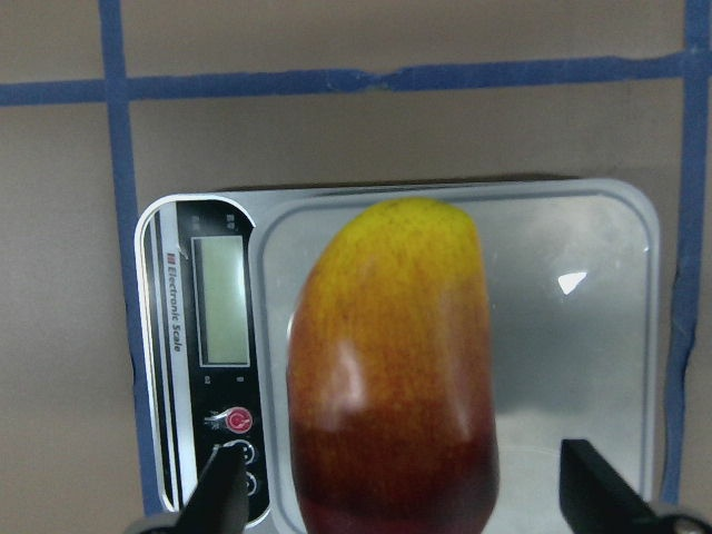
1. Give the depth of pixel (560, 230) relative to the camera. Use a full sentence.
The depth of pixel (560, 230) is 18.2 cm.
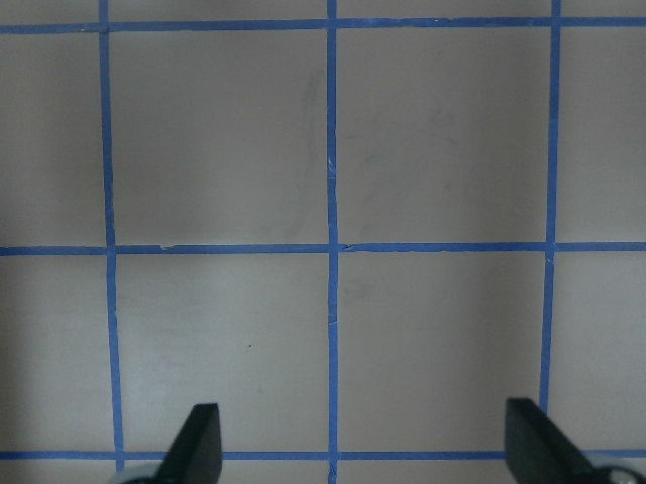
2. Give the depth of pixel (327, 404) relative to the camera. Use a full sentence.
The depth of pixel (327, 404) is 53.3 cm.
